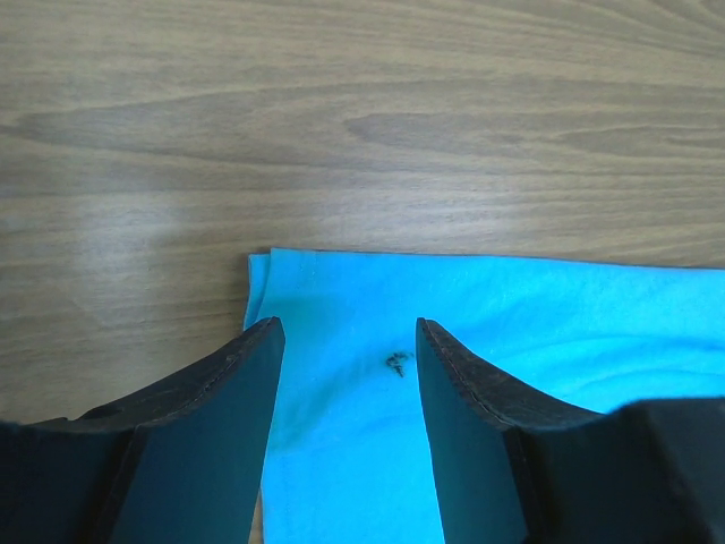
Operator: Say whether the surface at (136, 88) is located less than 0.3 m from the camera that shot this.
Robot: yes
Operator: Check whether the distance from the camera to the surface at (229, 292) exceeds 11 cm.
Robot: yes
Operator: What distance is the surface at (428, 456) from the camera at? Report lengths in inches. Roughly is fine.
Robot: 9 in
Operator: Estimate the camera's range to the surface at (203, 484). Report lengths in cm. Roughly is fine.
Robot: 8 cm
